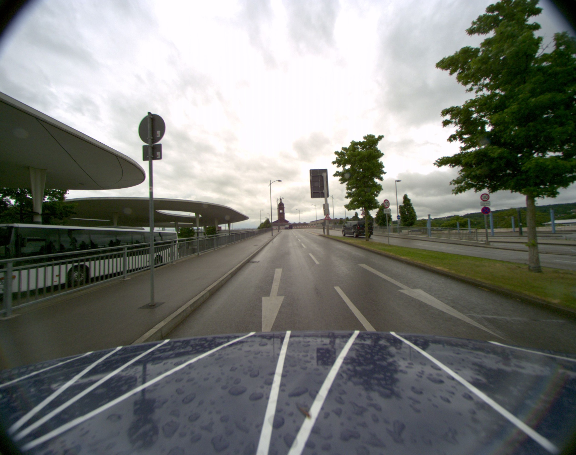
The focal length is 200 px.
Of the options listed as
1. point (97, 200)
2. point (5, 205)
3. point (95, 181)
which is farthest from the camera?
point (97, 200)

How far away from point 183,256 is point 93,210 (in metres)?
28.1

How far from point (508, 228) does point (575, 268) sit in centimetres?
7150

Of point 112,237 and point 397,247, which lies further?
point 112,237

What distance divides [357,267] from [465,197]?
404 cm

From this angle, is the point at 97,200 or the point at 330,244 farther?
the point at 97,200

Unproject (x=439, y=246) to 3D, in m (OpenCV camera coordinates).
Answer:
(11.09, 1.25, 14.96)

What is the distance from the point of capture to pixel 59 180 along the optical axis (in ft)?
46.4

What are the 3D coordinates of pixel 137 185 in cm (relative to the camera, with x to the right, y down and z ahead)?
(-1370, -401, 1831)

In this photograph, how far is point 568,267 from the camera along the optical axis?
7.82 metres

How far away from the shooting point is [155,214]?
3617 cm

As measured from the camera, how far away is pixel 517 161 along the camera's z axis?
5294 mm

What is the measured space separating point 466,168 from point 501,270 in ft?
10.6

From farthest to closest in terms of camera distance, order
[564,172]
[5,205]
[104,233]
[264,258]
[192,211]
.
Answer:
[192,211]
[5,205]
[104,233]
[264,258]
[564,172]

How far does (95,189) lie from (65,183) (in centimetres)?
295

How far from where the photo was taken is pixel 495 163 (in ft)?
17.2

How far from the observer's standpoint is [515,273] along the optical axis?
5.66 meters

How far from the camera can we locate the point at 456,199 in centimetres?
651

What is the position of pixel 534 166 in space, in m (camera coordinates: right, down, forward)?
(5.64, -1.44, 4.64)

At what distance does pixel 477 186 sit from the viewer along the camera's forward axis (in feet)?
20.1

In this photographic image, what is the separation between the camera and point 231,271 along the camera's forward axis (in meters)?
7.46

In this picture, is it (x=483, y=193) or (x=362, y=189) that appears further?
(x=362, y=189)

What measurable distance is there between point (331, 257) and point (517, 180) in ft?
21.8
